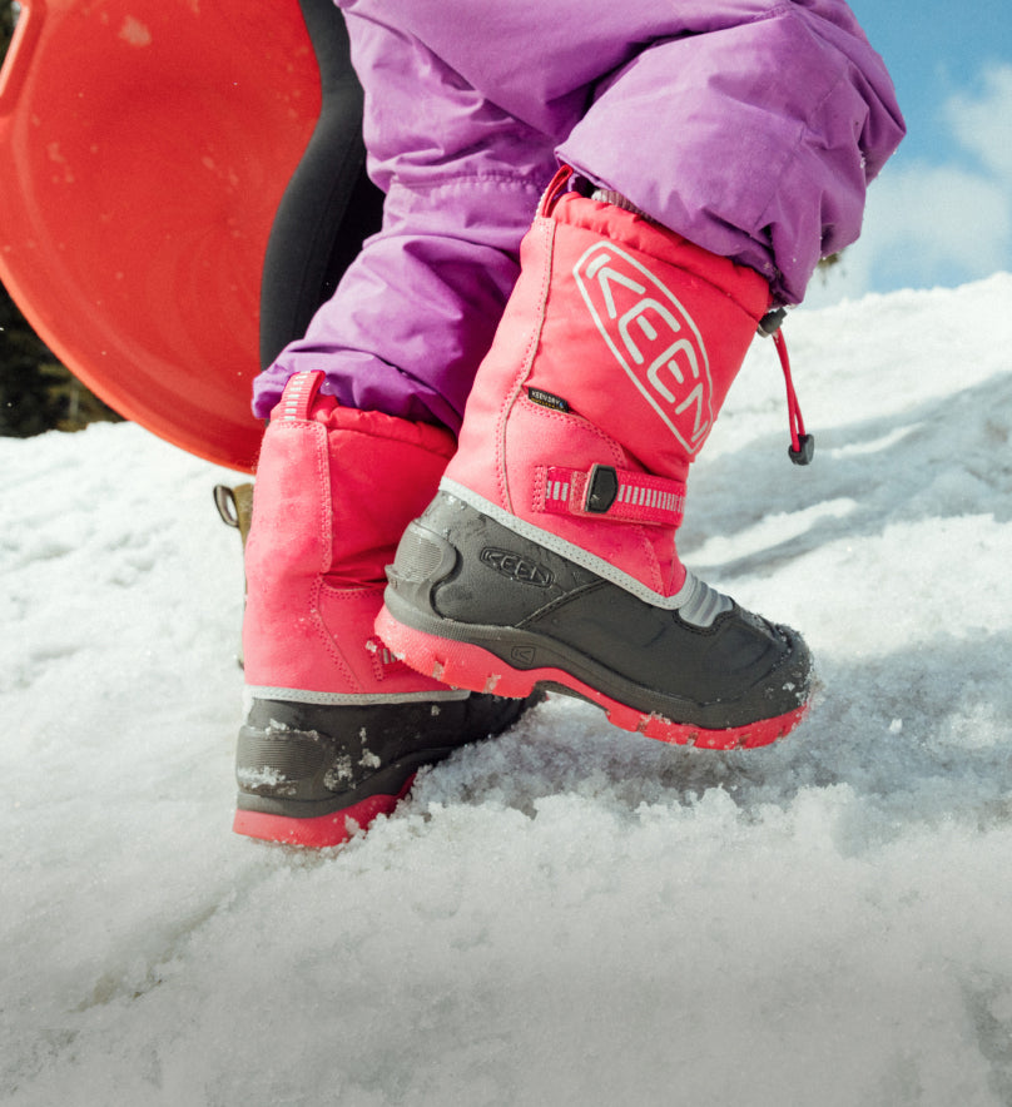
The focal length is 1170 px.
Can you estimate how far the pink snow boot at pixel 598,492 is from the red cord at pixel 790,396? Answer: 16.1 cm or so.
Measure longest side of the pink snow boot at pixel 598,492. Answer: I'd say 23.5 cm.
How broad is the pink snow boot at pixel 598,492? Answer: I'd put it at 11.5 cm.
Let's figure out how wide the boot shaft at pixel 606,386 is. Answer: Roughly 11.1 cm.
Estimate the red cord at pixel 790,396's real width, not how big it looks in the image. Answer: I'd estimate 0.6 cm.
